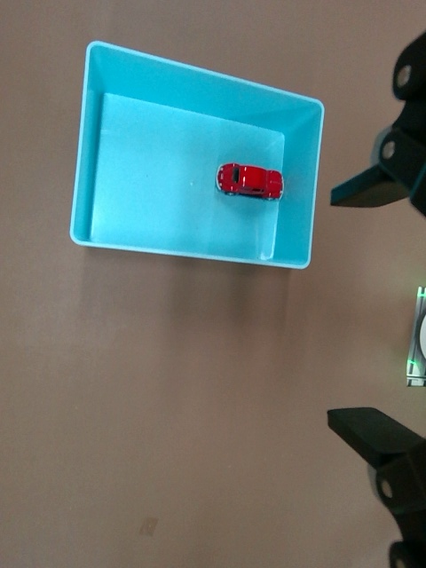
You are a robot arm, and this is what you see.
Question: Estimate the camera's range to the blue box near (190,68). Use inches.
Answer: 16.8

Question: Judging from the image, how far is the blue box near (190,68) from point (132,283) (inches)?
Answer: 11.8

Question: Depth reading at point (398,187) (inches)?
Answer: 4.7

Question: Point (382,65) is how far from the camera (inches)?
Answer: 24.4

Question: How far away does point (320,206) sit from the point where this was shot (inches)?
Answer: 23.6

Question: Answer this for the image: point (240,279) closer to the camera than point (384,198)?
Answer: no

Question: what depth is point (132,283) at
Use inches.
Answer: 20.5

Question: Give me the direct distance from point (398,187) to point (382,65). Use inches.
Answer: 26.2

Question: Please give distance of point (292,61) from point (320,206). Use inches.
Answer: 9.7

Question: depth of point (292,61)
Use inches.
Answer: 22.5

